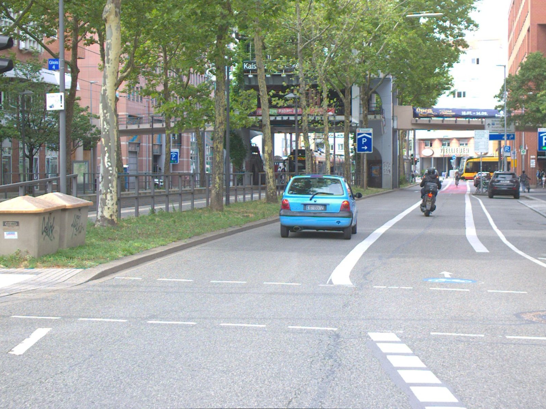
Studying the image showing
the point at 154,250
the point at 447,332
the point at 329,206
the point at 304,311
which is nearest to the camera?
the point at 447,332

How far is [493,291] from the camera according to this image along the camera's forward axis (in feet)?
49.1

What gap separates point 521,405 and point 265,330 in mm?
3739

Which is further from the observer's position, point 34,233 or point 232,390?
point 34,233

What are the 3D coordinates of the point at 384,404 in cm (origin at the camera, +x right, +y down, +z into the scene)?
(75, 133, 786)

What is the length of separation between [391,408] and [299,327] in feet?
12.3

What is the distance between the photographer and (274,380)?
8.56 meters

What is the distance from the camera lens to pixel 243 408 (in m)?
7.53

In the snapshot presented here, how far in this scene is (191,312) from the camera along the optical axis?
12.5 m

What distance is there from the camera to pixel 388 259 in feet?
65.6

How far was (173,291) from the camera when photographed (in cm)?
1424

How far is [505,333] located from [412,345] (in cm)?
142

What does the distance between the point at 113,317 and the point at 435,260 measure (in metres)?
9.13

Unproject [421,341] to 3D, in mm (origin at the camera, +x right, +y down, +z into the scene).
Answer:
(1362, 1246, 10729)

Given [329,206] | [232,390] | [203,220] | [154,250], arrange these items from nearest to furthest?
[232,390]
[154,250]
[329,206]
[203,220]

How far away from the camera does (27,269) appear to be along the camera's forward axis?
16288mm

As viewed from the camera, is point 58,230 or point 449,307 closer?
point 449,307

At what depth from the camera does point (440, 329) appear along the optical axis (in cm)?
1142

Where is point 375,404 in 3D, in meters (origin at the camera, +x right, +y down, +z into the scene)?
(0.68, 1.32, 7.77)

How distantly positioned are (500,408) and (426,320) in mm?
4461

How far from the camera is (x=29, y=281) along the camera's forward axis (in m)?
15.0

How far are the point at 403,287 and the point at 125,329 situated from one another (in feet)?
17.1
